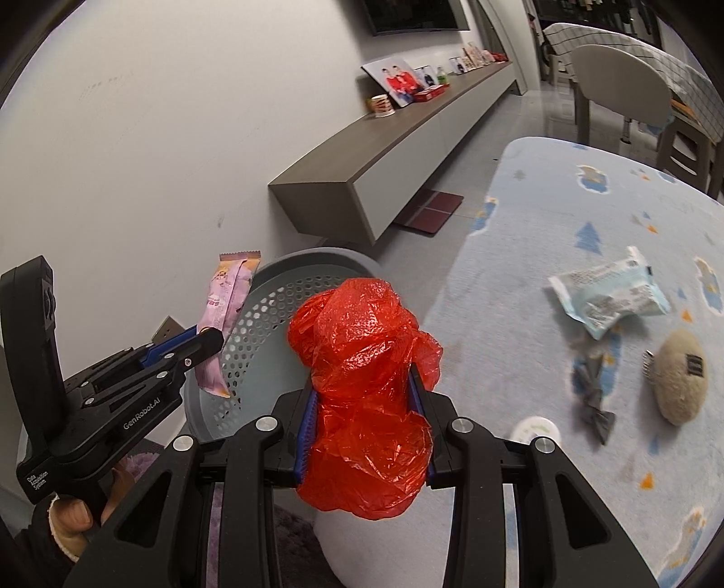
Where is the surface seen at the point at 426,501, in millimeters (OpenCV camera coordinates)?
(43, 132, 154)

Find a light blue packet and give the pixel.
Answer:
[607, 294]

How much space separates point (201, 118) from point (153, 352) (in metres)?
0.695

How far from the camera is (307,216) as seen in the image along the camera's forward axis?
0.775 meters

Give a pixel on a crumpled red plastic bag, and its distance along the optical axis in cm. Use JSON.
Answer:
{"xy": [367, 385], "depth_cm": 9.7}

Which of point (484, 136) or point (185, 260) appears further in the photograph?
point (484, 136)

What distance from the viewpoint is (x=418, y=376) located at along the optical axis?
0.105 metres

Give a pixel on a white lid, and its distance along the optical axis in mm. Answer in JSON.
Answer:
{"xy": [536, 430], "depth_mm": 147}

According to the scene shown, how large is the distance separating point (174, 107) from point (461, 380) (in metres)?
0.822

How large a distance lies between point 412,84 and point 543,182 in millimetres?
989

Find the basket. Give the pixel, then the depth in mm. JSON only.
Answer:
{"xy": [272, 317], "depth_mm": 384}

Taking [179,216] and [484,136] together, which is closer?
[179,216]

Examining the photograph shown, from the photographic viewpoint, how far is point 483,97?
1089 mm

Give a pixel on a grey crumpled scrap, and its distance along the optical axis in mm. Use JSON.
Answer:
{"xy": [593, 403], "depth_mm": 134}

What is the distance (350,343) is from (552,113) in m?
2.627

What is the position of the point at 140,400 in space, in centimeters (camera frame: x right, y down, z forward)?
(-10.4, 4.3, 9.3)

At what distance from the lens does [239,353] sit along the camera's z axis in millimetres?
358

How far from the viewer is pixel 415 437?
0.246 feet

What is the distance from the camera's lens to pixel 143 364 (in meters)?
0.143

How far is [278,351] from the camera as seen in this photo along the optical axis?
0.408m

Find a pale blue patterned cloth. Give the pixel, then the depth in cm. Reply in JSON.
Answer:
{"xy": [521, 253], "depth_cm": 24.8}

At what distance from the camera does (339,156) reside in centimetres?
69.5

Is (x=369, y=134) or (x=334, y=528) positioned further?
(x=369, y=134)
